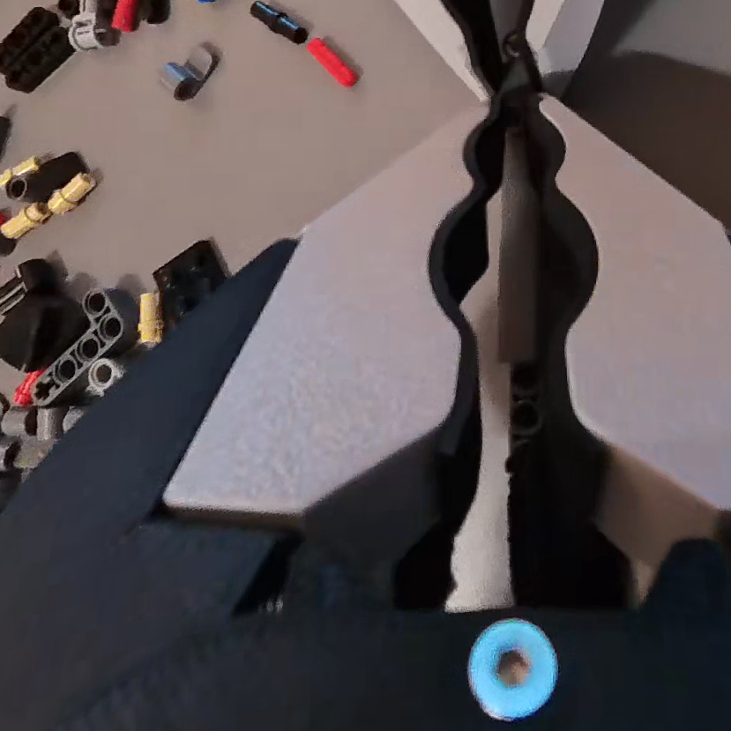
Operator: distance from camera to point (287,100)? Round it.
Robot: 7 inches
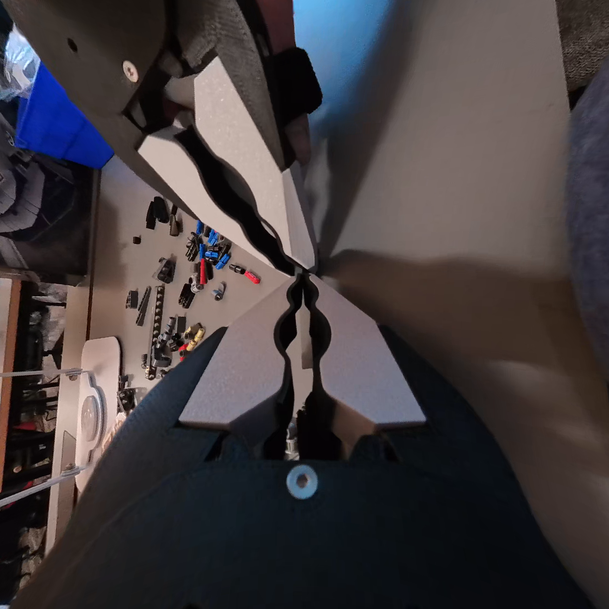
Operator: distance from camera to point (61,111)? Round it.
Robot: 13 inches
